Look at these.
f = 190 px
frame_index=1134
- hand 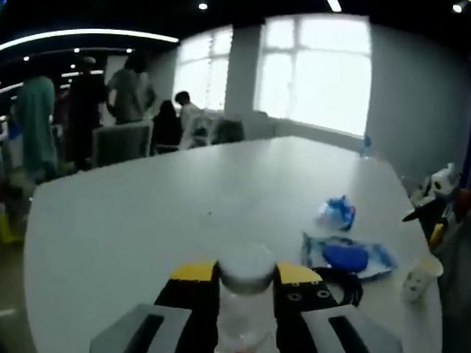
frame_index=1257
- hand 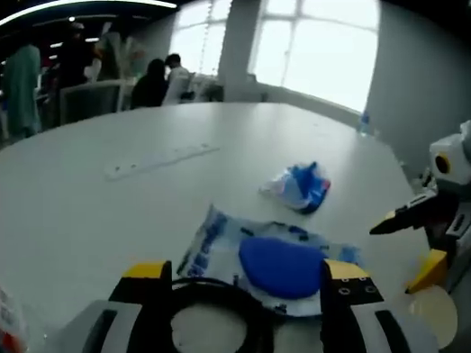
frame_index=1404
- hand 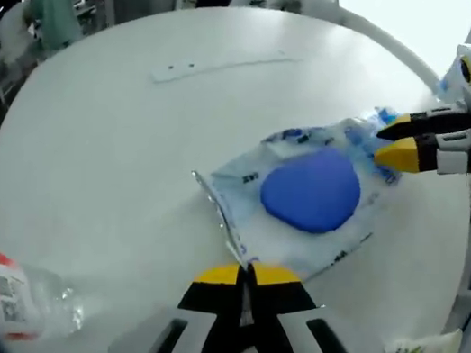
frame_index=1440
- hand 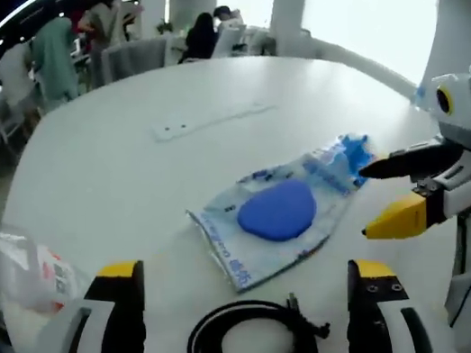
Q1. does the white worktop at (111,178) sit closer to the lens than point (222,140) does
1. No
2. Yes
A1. 2.

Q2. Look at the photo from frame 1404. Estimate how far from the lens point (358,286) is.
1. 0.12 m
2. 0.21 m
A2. 1.

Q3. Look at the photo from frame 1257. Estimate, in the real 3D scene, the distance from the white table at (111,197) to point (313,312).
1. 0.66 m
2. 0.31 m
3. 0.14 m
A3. 2.

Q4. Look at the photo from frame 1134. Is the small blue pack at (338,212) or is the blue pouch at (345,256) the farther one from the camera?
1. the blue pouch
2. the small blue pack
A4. 2.

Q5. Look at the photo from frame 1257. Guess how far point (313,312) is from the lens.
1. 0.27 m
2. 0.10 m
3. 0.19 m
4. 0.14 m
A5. 4.

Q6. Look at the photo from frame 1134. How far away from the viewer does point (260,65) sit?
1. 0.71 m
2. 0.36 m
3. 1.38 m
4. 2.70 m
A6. 4.

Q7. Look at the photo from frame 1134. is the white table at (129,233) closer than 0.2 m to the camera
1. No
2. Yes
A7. 1.

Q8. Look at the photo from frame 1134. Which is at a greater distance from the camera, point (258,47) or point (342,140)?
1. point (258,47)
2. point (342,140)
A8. 1.

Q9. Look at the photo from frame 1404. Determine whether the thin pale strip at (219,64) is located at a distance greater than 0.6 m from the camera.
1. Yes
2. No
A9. 2.

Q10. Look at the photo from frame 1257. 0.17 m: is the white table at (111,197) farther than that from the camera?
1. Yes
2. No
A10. 1.

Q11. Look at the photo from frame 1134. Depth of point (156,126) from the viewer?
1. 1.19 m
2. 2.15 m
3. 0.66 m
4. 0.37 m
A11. 2.

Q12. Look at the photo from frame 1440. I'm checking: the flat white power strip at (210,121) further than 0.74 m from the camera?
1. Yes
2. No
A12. 2.

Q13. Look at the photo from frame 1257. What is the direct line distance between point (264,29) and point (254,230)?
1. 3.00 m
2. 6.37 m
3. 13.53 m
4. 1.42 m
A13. 1.

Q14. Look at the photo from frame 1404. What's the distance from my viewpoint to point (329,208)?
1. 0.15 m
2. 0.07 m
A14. 1.

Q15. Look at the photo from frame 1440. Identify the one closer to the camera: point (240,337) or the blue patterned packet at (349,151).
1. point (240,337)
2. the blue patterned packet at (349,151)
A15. 1.

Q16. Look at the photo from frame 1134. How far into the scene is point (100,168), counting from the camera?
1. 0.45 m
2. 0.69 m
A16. 2.

